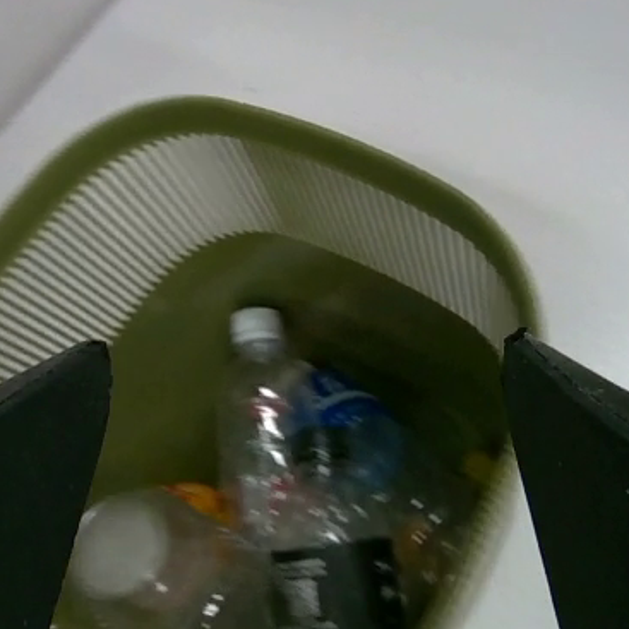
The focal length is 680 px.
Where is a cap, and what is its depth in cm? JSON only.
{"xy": [251, 323], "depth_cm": 42.8}
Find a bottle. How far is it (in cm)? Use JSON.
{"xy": [175, 592], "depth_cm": 34.4}
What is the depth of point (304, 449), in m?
0.367
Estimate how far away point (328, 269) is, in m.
0.384
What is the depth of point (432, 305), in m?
0.338
